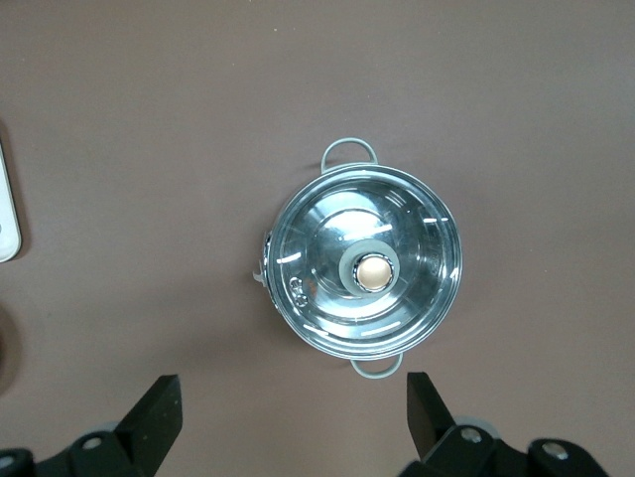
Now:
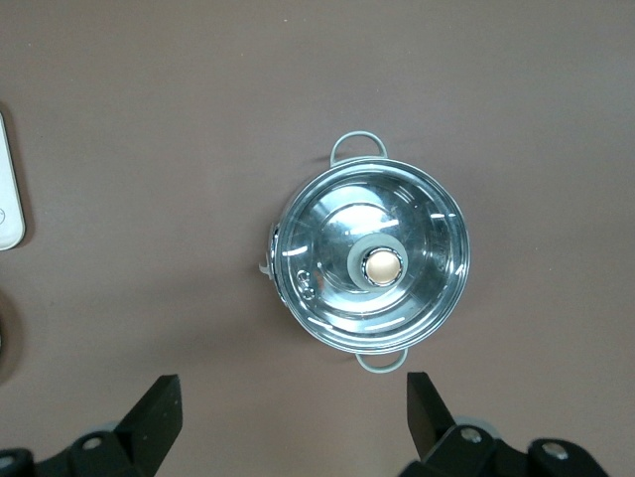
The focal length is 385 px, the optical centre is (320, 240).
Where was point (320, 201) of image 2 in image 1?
[313, 207]
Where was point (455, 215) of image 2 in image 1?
[447, 219]
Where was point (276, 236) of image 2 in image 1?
[268, 243]
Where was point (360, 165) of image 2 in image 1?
[350, 171]
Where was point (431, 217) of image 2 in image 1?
[423, 221]
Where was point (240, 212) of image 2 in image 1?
[234, 220]
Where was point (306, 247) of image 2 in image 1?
[299, 254]
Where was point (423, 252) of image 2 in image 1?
[416, 257]
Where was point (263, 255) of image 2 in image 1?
[257, 263]
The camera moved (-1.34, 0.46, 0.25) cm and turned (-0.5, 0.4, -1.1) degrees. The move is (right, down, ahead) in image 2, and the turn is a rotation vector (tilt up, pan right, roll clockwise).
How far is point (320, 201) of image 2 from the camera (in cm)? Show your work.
In image 1: (313, 207)
Lens distortion: small
With the camera's turn undone = (313, 207) rotated by (0.5, -0.4, 1.1) degrees = (311, 203)
Disparity in x = 311 - 320 = -9 px, too small to triangulate
Depth: about 53.7 cm
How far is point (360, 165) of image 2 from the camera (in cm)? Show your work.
In image 1: (350, 171)
Lens distortion: small
With the camera's turn undone = (350, 171) rotated by (0.5, -0.4, 1.1) degrees = (349, 168)
Disparity in x = 349 - 360 = -11 px
Pixels from centre = 349 - 320 = 29 px
Depth = (focal length * move right - pixels from centre * move ahead) / disparity = (385 * (-1.34) - 29 * 0.25) / (-11) = (-515.9 - 7.25) / (-11) = -523.15 / (-11) = 47.6 cm
